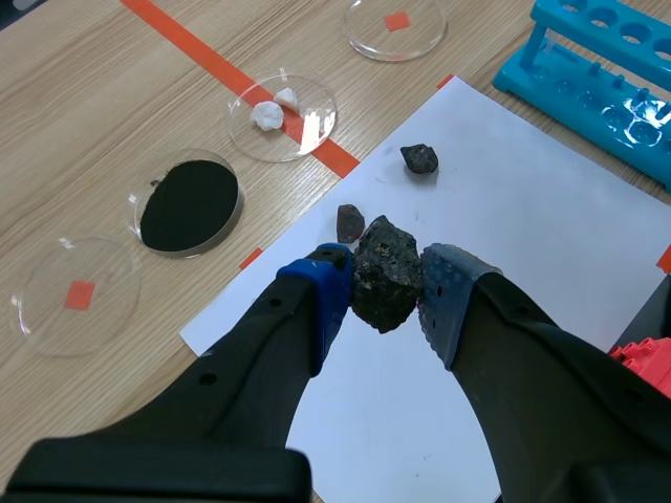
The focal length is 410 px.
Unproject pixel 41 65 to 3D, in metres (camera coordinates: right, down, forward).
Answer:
(-0.277, -0.180, 0.379)

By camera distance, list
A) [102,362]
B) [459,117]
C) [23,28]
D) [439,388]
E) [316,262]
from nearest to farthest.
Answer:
[316,262], [439,388], [102,362], [459,117], [23,28]

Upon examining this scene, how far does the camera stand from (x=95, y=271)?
295mm

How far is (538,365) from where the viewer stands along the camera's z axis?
0.279 feet

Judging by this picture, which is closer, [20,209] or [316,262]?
[316,262]

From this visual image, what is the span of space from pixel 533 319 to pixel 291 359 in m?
0.058

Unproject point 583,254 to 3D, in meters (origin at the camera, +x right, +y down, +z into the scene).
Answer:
(0.162, -0.003, 0.272)

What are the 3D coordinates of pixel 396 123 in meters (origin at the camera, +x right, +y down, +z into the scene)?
(0.045, -0.107, 0.324)

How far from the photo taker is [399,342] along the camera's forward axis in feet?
0.852

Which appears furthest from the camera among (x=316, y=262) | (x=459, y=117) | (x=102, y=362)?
(x=459, y=117)

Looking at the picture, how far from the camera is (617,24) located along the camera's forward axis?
25.2 centimetres

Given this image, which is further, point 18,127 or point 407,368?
point 18,127

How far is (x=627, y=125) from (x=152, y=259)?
353 mm

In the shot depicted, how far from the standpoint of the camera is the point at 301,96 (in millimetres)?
340

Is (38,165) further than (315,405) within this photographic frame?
Yes

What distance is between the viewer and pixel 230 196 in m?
0.303

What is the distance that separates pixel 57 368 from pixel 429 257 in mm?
267

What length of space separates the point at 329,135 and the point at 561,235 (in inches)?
7.23

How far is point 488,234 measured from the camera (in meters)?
0.283

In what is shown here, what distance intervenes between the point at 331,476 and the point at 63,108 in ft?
1.214

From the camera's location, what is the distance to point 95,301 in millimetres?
287

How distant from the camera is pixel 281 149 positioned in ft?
1.055

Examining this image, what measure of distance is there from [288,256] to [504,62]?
24.2cm
